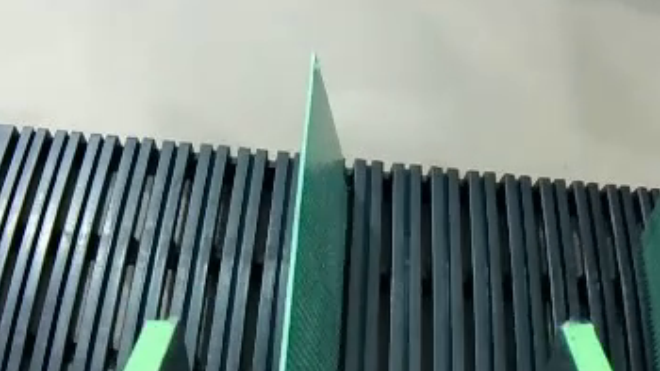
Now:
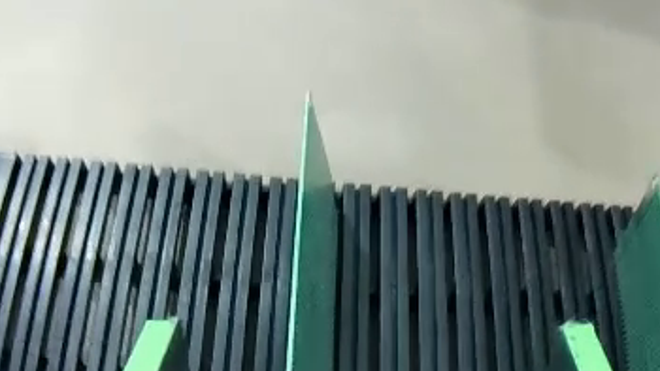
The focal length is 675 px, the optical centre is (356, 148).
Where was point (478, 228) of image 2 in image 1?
[496, 209]
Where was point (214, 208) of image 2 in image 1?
[216, 183]
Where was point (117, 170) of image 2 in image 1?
[117, 143]
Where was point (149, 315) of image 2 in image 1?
[145, 295]
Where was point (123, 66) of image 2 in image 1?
[129, 42]
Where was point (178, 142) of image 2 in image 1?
[182, 118]
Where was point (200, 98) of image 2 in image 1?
[207, 74]
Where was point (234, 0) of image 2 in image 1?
out of view
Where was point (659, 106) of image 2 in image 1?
out of view
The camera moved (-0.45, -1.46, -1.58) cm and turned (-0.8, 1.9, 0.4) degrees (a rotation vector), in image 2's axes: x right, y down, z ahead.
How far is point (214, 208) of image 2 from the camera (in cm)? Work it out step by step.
Match in image 1: (216, 183)
Lens distortion: small
Without the rotation = (216, 183) rotated by (0.8, -1.9, -0.4) degrees = (193, 175)
Shift in y = 175 - 208 = -33 px
Pixels from centre = 175 - 148 = 27 px
Depth = (focal length × move down - pixels from centre × move ahead) / shift = (675 × (-1.46) - 27 × (-1.58)) / (-33) = (-985.5 - (-42.66)) / (-33) = -942.84 / (-33) = 28.6 cm
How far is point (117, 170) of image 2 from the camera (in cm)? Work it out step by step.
Match in image 1: (117, 143)
Lens distortion: too large to triangulate
Estimated depth ≈ 28.2 cm
